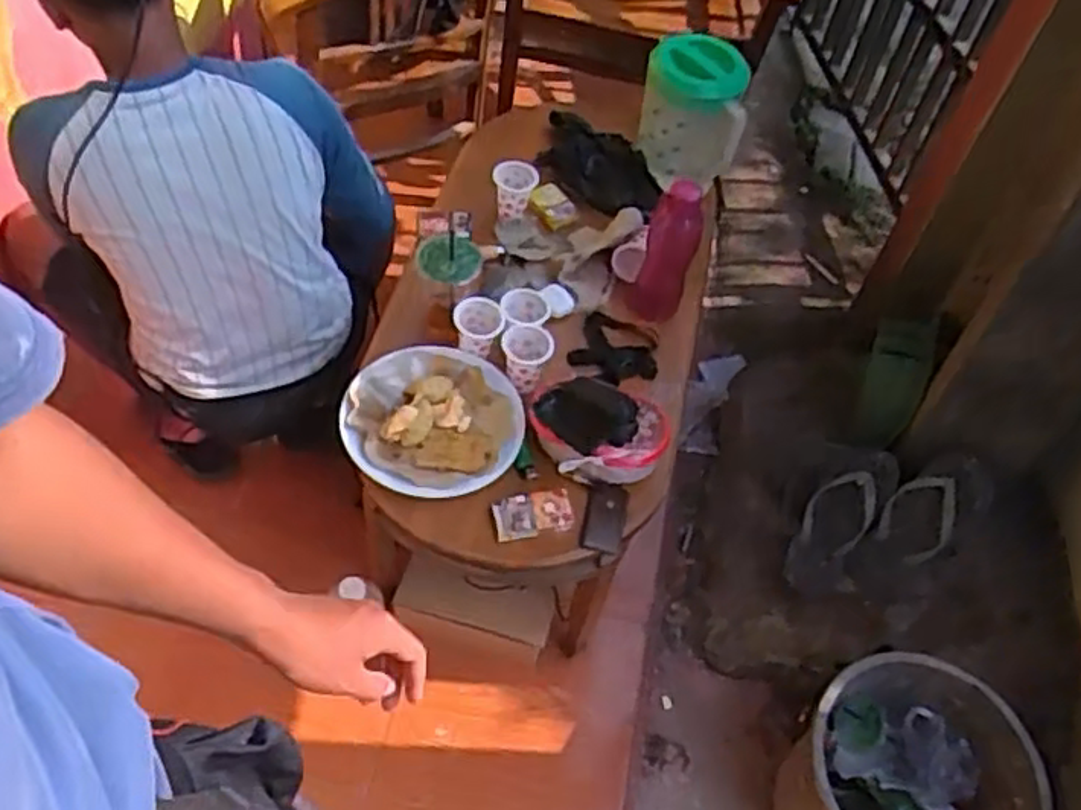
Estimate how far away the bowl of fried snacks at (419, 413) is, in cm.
127.4
